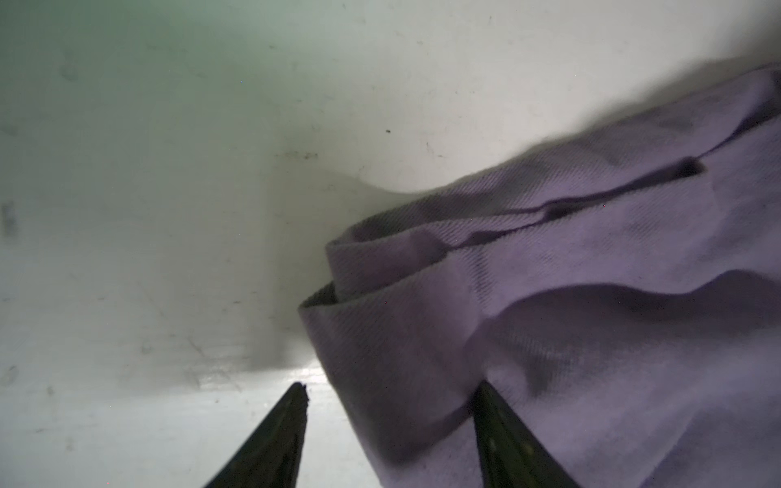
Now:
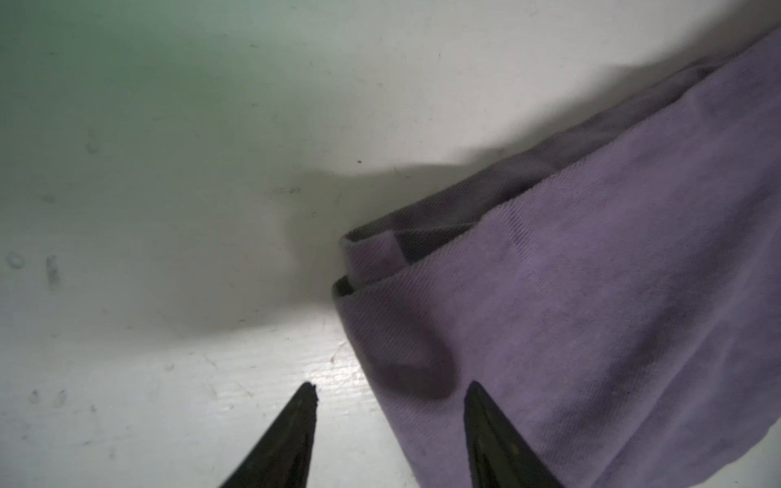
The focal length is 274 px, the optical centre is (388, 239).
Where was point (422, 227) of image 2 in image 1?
[452, 215]
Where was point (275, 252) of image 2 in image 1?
[282, 226]
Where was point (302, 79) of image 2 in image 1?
[331, 24]
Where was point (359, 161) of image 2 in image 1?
[387, 131]
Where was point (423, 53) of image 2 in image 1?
[472, 13]
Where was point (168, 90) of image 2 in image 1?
[169, 15]
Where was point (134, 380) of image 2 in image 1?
[103, 361]
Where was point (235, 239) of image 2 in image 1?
[236, 206]
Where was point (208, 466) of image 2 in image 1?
[184, 466]
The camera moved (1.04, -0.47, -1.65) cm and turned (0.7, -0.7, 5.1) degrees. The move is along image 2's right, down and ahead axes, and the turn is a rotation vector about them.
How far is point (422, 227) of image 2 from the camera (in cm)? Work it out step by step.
In image 1: (452, 215)
Lens distortion: small
Without the rotation = (452, 215) rotated by (-0.7, 0.7, -5.1) degrees = (453, 213)
Parallax in x = 453 − 422 = 31 px
Pixels from centre = 453 − 388 = 65 px
Depth = (focal length × move right − pixels from centre × move ahead) / parallax = (274 × 1.04 − 65 × (-1.65)) / 31 = (284.96 − (-107.25)) / 31 = 392.21 / 31 = 12.7 cm
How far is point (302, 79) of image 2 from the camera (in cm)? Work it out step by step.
In image 1: (331, 24)
Lens distortion: small, but non-square pixels can throw off triangulation
Depth by eye ≈ 11.0 cm
